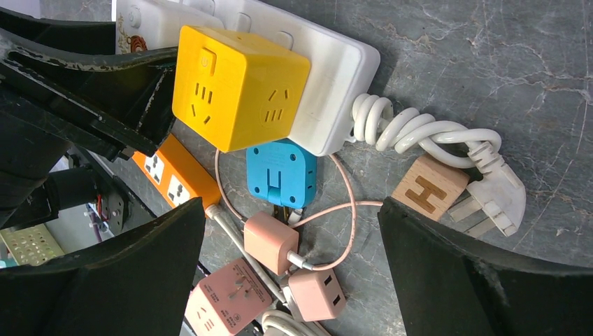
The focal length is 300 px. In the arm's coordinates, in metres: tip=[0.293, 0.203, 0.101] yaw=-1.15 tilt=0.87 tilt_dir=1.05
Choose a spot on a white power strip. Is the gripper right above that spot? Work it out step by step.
White power strip: at (345, 59)
Spot straight below the gripper: (366, 168)
Offset right in the picture ≈ -0.004 m
Offset up in the picture ≈ 0.073 m
Picture right, in the arm's axes = (cos(yaw), sin(yaw)) = (cos(-1.15), sin(-1.15)) = (0.408, -0.913)
Picture up, in the arm's axes = (-sin(yaw), cos(yaw)) = (0.913, 0.408)
Move = offset right · picture right + offset up · picture up = -0.004 · (0.408, -0.913) + 0.073 · (0.913, 0.408) = (0.065, 0.033) m
Goal = tip + move = (0.293, 0.203) + (0.065, 0.033) = (0.358, 0.236) m
Distance to move = √(0.065² + 0.033²) = 0.073 m
Lined up (within 0.02 m)? 0.073 ≥ 0.02, so no
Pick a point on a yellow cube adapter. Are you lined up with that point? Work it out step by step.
Yellow cube adapter: at (241, 75)
Spot straight below the gripper: (366, 168)
Offset right in the picture ≈ -0.034 m
Offset up in the picture ≈ 0.063 m
Picture right, in the arm's axes = (cos(yaw), sin(yaw)) = (cos(-1.15), sin(-1.15)) = (0.408, -0.913)
Picture up, in the arm's axes = (-sin(yaw), cos(yaw)) = (0.913, 0.408)
Move = offset right · picture right + offset up · picture up = -0.034 · (0.408, -0.913) + 0.063 · (0.913, 0.408) = (0.044, 0.057) m
Goal = tip + move = (0.293, 0.203) + (0.044, 0.057) = (0.337, 0.260) m
Distance to move = √(0.044² + 0.057²) = 0.072 m
Lined up (within 0.02 m)? 0.072 ≥ 0.02, so no
